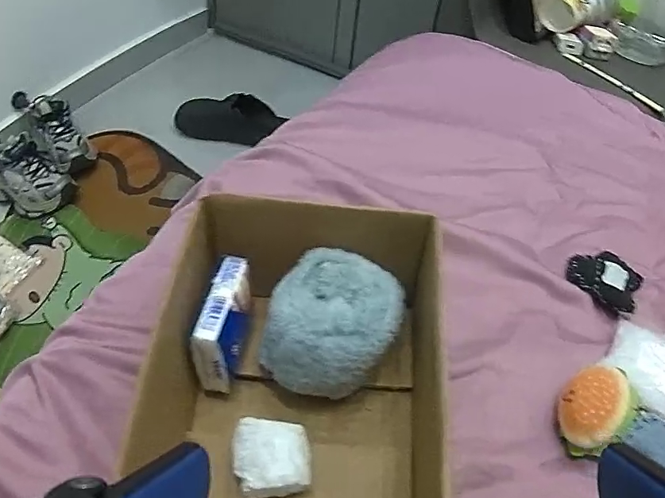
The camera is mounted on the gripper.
Operator: what is distance of the pink bedsheet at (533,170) to the camera
(Unit: centimeters) Answer in JSON.
Robot: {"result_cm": 55.8}
Operator: Please report the distance between the lens and the blue-and-white tissue pack at (220,331). (Unit: centimeters) Answer in JSON.
Robot: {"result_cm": 33.6}
Operator: Measure the width of the fluffy grey-blue plush ball from the image. (Unit: centimeters) Answer in JSON.
Robot: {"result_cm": 7.6}
Operator: From end to end, how long is the blue-and-white tissue pack at (220,331), in centimeters? Answer in JSON.
Robot: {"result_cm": 8.7}
Operator: I need to know which is nearer the camera, the cartoon rug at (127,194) or the fluffy grey-blue plush ball. Answer in JSON.
Robot: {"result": "fluffy grey-blue plush ball"}
